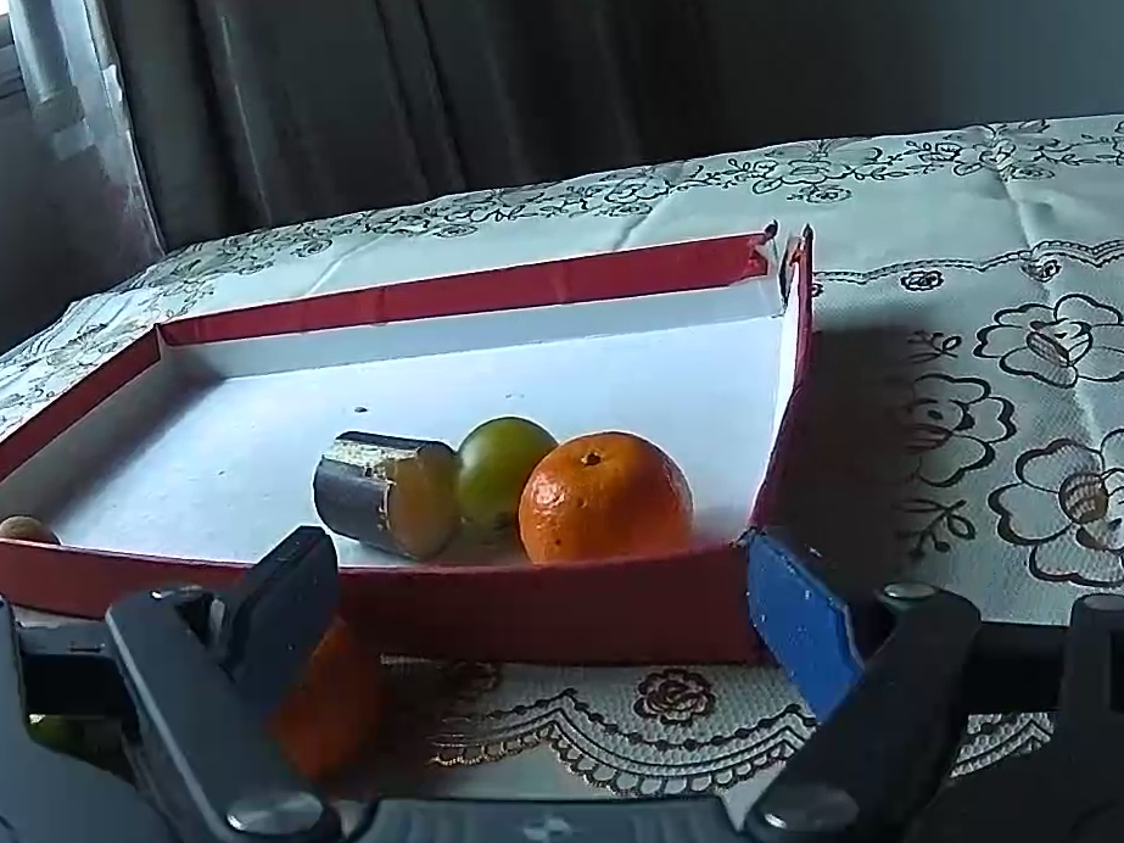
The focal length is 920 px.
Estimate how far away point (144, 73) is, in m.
0.787
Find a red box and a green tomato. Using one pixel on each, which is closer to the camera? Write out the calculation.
Red box: at (171, 462), depth: about 36.5 cm
Green tomato: at (502, 451), depth: about 25.6 cm
Comparison: 25.6 < 36.5
Closer to the camera: green tomato
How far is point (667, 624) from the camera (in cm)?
19.5
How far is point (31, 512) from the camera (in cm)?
34.5
